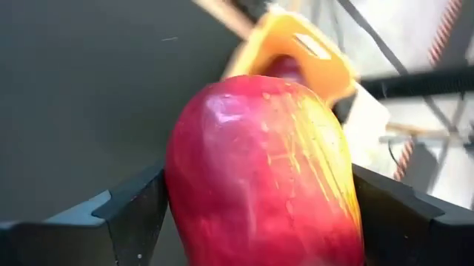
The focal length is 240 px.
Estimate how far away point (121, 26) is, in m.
0.271
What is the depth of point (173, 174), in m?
0.084
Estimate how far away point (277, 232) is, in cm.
6.7
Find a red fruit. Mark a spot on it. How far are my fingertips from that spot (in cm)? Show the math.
Where the fingertips would meet: pixel (259, 172), depth: about 10.9 cm
Red fruit: pixel (259, 174), depth: about 7.1 cm
Ahead = object depth - fingertip depth = 7.1 - 10.9 = -3.8 cm
Right of the fingertips: about -0.4 cm
Down from the fingertips: about -0.6 cm
Total distance = sqrt(ahead^2 + right^2 + down^2) = sqrt((-3.8)^2 + (-0.4)^2 + (-0.6)^2) = 3.9 cm
